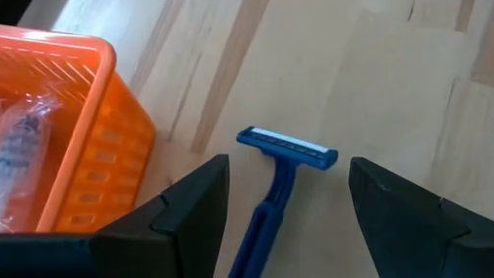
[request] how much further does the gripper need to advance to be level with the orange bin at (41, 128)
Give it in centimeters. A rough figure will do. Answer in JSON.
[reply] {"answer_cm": 4}
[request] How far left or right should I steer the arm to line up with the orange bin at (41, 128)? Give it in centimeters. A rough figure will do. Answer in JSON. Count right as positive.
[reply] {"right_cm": -11}
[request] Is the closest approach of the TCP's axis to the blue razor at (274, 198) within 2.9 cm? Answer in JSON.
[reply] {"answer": true}
